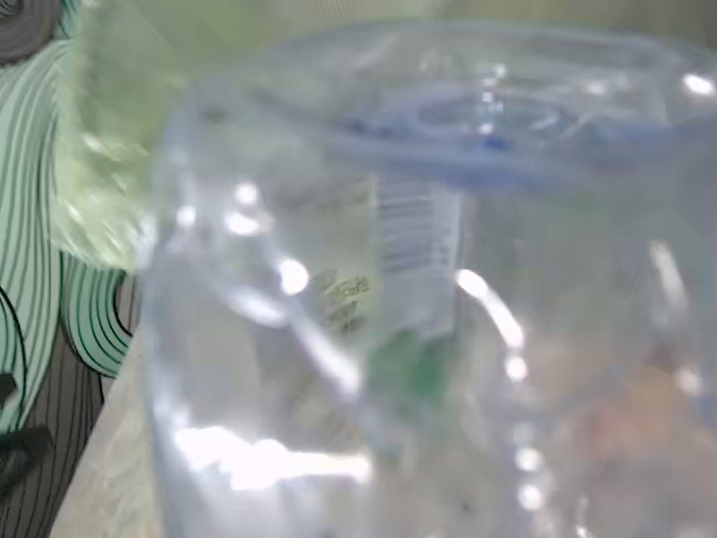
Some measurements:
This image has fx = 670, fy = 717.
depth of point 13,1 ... 72cm
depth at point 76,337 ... 83cm
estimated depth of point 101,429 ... 79cm
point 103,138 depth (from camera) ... 27cm
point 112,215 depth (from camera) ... 23cm
